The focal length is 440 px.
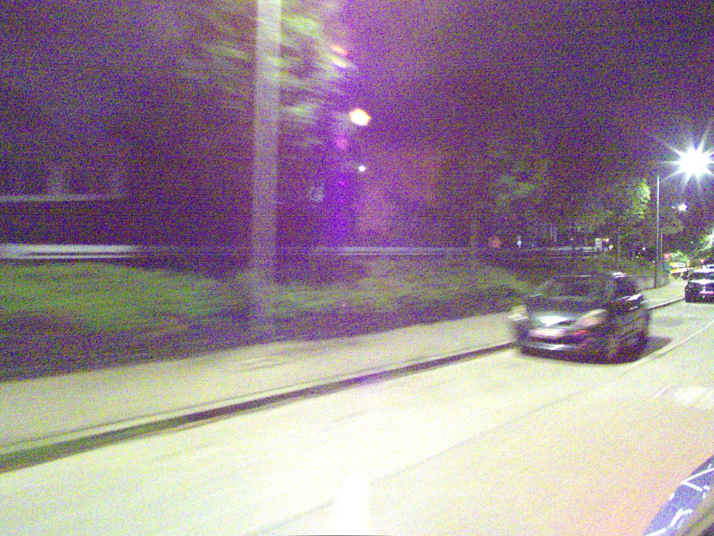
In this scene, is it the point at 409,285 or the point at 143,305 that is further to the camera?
the point at 409,285

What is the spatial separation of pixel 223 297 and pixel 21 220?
1218 centimetres

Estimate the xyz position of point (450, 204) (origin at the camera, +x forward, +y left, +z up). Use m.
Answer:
(18.77, -3.92, 2.58)

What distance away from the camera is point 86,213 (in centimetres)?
1710

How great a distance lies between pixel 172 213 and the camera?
19017 mm

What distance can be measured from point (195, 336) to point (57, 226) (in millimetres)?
12783

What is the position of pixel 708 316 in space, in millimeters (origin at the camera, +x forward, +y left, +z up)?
(14177, -10901, -1445)

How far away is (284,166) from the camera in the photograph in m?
10.2

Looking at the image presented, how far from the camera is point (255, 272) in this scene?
11084 mm

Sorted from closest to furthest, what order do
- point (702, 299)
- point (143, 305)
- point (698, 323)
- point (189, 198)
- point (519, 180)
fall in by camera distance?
1. point (143, 305)
2. point (698, 323)
3. point (519, 180)
4. point (189, 198)
5. point (702, 299)

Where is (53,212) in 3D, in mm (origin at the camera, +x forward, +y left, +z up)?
(16448, 11568, 2027)

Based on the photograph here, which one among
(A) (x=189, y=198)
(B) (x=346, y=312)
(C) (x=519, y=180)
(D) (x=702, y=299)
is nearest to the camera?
(B) (x=346, y=312)

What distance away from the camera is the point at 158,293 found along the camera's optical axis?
27.6 ft

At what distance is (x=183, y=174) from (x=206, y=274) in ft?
38.0

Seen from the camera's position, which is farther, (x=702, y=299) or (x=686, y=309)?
(x=702, y=299)

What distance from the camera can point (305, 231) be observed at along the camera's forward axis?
2304 centimetres

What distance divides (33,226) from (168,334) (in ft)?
41.6

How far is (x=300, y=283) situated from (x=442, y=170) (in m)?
8.67

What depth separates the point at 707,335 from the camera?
1031 centimetres

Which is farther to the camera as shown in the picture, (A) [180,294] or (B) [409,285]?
(B) [409,285]

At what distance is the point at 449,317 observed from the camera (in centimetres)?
1188

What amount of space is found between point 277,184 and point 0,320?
6434 mm

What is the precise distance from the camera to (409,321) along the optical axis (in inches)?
425
